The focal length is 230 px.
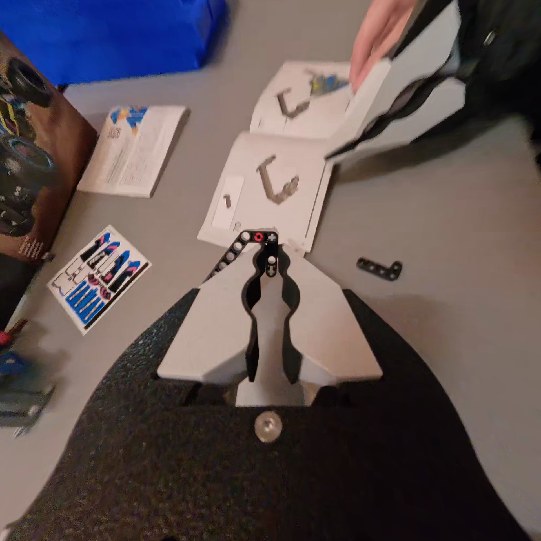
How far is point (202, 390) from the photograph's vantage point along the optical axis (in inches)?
2.37

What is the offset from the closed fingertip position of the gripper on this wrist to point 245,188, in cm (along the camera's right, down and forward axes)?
(-2.5, -6.8, 7.5)

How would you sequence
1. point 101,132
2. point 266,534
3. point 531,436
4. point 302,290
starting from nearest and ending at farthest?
point 266,534 → point 302,290 → point 531,436 → point 101,132

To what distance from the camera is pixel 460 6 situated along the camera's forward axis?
132mm

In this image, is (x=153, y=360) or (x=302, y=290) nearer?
(x=153, y=360)

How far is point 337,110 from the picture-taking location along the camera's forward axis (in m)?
0.241

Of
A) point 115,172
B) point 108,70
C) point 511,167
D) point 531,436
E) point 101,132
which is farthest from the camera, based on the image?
point 108,70

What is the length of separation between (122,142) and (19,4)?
192 millimetres

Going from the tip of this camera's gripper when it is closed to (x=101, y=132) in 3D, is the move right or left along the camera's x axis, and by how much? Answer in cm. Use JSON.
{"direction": "left", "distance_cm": 22.5}

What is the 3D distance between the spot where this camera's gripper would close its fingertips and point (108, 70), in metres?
0.406

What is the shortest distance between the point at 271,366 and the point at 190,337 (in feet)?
0.365

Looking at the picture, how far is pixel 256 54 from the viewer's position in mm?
312

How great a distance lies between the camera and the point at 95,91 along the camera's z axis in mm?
339

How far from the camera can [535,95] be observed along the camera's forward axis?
0.646 ft

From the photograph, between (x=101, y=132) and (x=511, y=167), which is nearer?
(x=511, y=167)

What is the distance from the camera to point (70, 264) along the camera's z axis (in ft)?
0.765

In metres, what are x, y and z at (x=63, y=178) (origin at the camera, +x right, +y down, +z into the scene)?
(-0.234, -0.104, 0.257)

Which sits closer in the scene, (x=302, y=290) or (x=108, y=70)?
(x=302, y=290)

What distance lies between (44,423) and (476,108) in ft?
1.359

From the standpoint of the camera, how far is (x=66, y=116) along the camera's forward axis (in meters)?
0.258

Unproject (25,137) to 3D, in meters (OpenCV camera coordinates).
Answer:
(-0.239, -0.129, 0.221)

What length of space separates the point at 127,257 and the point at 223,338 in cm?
19.9

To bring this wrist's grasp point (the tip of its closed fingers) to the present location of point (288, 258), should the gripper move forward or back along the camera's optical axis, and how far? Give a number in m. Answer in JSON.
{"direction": "back", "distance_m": 0.034}

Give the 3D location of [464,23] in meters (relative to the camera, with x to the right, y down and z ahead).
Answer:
(0.120, -0.152, 0.140)

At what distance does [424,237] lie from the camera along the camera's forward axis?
187mm

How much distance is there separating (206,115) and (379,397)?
33.6 centimetres

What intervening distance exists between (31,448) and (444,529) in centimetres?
27.2
